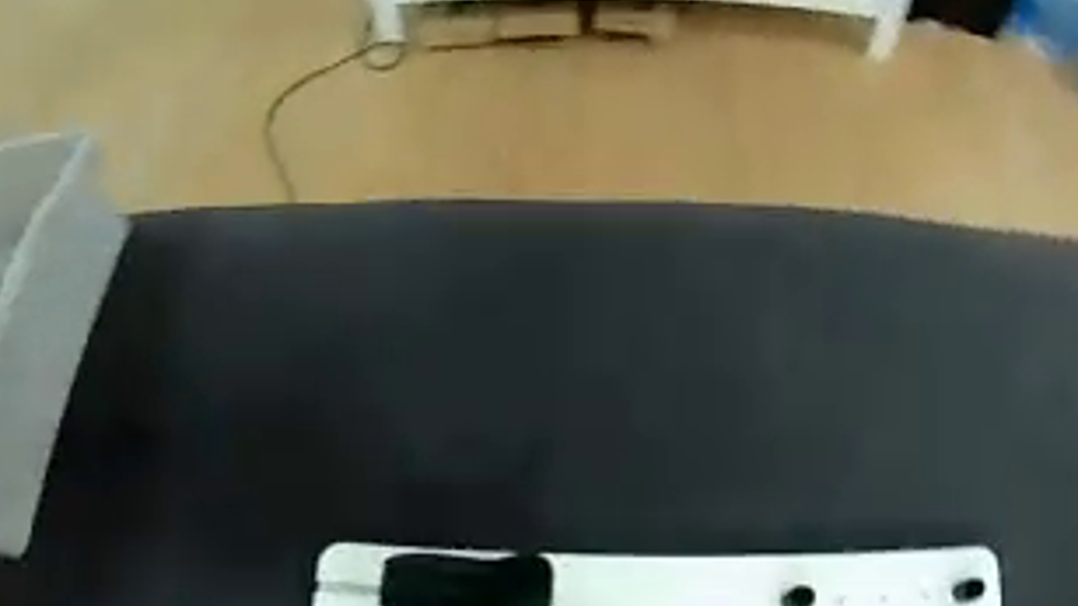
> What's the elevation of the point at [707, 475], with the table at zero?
Approx. 0 mm
